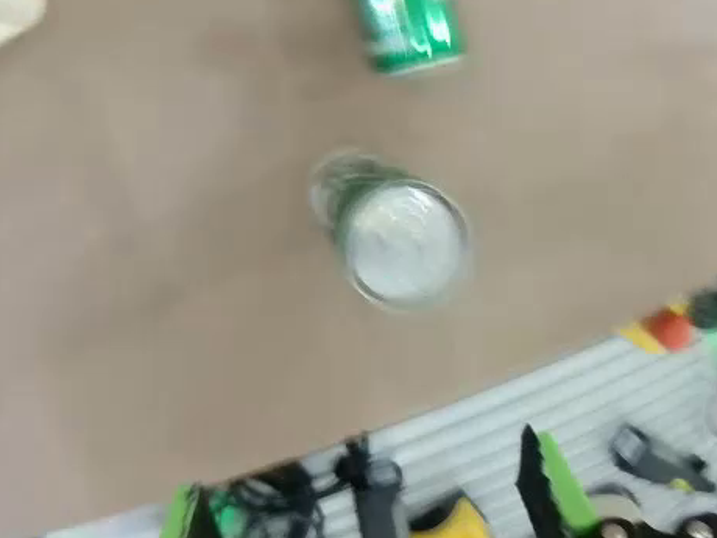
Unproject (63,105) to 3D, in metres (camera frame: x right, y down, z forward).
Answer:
(-0.173, -0.100, 0.294)

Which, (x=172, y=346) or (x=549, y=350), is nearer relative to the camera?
(x=172, y=346)

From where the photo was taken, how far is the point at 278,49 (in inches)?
12.20

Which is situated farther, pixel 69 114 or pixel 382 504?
pixel 382 504

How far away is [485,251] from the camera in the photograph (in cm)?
37.2

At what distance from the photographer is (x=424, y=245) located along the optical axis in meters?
0.221

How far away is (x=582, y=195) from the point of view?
373mm

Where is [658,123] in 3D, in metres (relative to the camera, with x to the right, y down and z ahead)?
(0.220, -0.109, 0.367)

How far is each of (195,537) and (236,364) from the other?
247mm

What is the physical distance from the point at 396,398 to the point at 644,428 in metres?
0.424

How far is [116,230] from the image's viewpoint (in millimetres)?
323

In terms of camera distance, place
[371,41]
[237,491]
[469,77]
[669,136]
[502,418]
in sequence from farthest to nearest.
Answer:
[502,418]
[237,491]
[669,136]
[469,77]
[371,41]

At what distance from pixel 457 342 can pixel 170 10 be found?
0.285 m

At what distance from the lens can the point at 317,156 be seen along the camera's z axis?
333mm

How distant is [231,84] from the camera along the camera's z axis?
1.020 feet

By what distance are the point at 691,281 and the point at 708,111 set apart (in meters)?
0.140

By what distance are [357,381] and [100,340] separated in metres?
0.177

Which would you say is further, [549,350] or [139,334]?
[549,350]

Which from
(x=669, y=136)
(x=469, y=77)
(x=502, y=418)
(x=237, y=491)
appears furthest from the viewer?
(x=502, y=418)

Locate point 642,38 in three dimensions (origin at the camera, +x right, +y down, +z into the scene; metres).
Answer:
(0.202, -0.167, 0.346)

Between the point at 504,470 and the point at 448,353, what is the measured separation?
0.300m

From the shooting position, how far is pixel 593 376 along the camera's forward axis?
594mm

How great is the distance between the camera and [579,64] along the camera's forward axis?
0.344 m
